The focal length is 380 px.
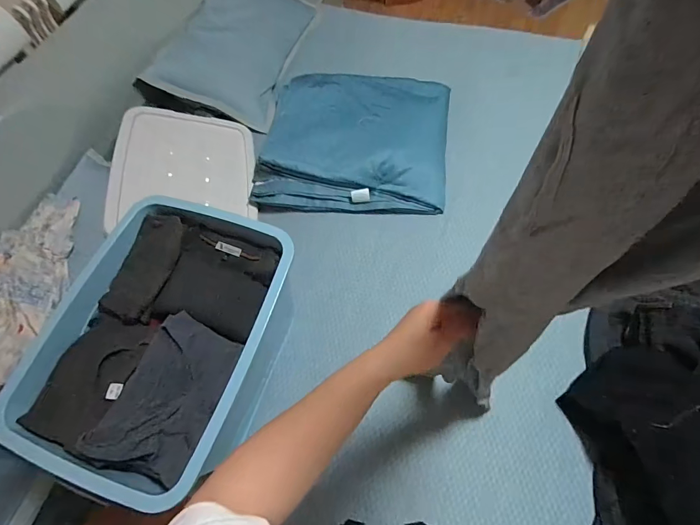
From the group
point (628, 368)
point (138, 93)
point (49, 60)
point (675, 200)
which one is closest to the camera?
point (675, 200)

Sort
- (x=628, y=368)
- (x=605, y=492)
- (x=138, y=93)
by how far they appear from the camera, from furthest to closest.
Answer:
(x=138, y=93) → (x=628, y=368) → (x=605, y=492)

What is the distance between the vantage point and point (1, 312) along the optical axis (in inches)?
31.75

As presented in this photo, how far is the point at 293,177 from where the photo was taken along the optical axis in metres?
1.094

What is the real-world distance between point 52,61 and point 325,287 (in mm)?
990

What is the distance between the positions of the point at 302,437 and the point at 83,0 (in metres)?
1.319

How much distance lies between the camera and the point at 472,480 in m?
0.817

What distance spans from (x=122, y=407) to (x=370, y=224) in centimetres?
74.9

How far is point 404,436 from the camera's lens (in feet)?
2.791

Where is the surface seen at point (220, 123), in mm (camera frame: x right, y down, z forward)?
(-422, -448, 1213)

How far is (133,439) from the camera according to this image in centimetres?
62.3

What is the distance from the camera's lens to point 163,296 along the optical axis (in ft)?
2.468

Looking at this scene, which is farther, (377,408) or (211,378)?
(377,408)

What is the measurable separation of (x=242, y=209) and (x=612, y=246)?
1028 millimetres

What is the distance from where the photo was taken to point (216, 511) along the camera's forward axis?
31.7cm

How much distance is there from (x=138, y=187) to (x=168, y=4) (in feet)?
2.155

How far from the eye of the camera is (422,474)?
82.2cm

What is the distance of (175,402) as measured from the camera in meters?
0.657

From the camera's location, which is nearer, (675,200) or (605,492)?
(675,200)

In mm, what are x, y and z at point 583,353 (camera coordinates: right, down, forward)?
(560, 219, 924)

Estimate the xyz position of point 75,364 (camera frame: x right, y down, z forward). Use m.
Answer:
(-0.527, 0.196, 0.707)

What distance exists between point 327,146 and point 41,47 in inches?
32.11

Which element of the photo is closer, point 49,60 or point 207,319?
point 207,319
